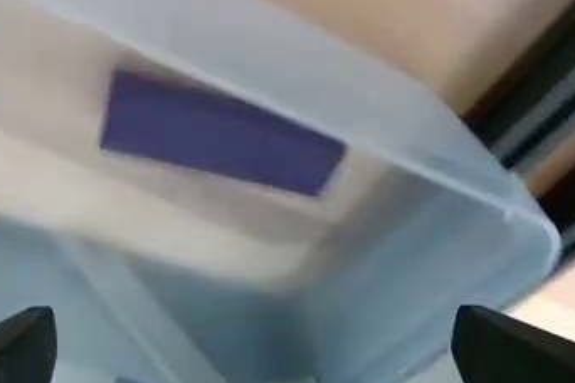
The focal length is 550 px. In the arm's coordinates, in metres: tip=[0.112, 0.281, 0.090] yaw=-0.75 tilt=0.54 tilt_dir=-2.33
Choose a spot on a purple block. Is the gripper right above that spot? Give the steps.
Purple block: pixel (182, 126)
Spot straight below the gripper: (253, 68)
Gap right in the image ≈ -0.022 m
Gap up in the image ≈ -0.018 m
Image right, in the arm's axes = (cos(yaw), sin(yaw)) = (cos(-0.75), sin(-0.75)) = (0.732, -0.682)
Image up, in the arm's axes = (-sin(yaw), cos(yaw)) = (0.682, 0.732)
Move = gap right × image right + gap up × image up = -0.022 × (0.732, -0.682) + (-0.018) × (0.682, 0.732) = (-0.028, 0.002) m
Target = tip + move = (0.112, 0.281) + (-0.028, 0.002) = (0.084, 0.283) m
Length of the move = √((-0.028)² + 0.002²) = 0.028 m
Lined up (within 0.02 m)? 0.028 ≥ 0.02, so no
